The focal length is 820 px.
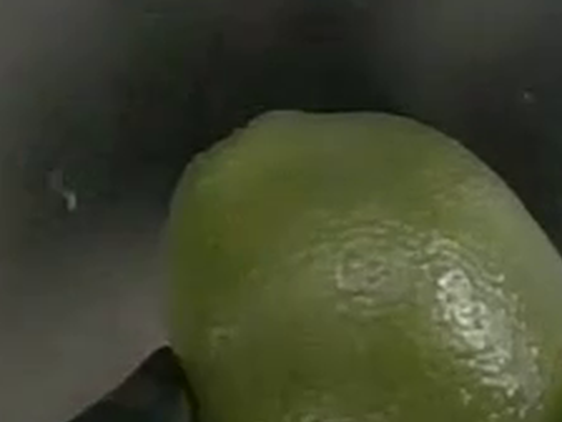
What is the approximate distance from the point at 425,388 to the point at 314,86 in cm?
5.9

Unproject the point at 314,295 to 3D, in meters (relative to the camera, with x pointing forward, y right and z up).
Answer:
(0.092, 0.004, -0.009)

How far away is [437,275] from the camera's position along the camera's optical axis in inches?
3.54

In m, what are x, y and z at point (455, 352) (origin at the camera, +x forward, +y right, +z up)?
(0.089, 0.019, -0.016)

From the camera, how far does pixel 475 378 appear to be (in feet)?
0.29

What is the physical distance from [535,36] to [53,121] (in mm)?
78

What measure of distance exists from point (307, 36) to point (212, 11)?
0.01 m

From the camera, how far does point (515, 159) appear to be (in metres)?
0.14

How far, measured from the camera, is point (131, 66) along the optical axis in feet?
0.44

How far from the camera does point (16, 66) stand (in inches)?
5.28

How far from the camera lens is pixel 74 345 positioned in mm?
146

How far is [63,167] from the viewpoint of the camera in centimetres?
13.8

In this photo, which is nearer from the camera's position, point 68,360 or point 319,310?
point 319,310

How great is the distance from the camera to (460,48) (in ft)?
0.43

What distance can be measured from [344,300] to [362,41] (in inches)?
2.15

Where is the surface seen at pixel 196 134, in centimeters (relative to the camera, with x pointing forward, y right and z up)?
(13.6, -1.3, 1.2)

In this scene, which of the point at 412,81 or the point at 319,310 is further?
the point at 412,81

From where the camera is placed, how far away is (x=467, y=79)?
0.13 meters

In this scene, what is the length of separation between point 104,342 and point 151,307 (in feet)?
0.04
